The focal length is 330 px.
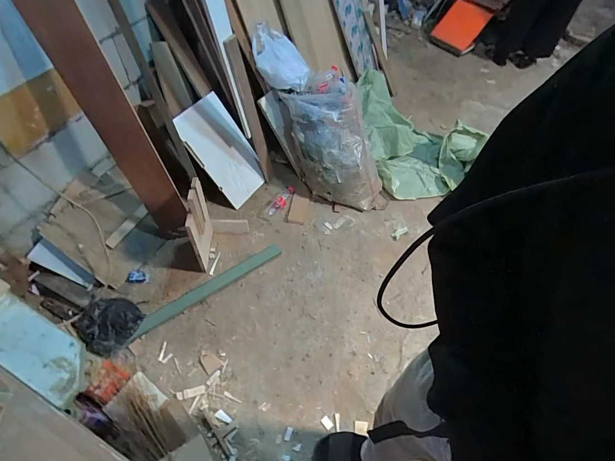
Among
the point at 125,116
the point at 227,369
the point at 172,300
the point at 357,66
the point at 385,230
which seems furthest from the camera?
the point at 357,66

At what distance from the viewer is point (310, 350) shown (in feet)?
4.37

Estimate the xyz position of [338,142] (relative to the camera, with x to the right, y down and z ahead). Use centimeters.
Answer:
(14.6, -40.8, 153.4)

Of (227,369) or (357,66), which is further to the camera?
(357,66)

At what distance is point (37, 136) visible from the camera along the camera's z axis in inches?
48.09

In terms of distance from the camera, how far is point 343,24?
1.96m

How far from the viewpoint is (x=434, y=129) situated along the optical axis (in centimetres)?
227.1

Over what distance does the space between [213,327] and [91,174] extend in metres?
0.87

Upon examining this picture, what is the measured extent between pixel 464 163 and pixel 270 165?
1.11m

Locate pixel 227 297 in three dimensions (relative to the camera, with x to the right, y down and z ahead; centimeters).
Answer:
(-34.7, 28.9, 143.3)

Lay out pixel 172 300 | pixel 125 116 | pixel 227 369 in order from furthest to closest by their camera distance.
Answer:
pixel 172 300, pixel 227 369, pixel 125 116

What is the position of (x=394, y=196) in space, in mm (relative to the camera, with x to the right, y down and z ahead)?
(471, -185, 1781)

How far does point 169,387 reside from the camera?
48.28 inches

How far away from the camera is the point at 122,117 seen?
114.3 cm

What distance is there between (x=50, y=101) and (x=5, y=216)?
1.531ft

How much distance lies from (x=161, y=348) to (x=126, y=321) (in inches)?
7.13

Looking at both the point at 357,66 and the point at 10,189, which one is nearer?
the point at 10,189

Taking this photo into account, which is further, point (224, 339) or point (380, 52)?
point (380, 52)

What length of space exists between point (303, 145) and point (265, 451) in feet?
3.94

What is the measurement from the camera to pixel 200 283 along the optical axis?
1467 mm

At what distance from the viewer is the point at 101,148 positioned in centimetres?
150.1

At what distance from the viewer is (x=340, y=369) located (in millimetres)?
1306

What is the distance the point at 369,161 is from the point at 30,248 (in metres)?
1.56
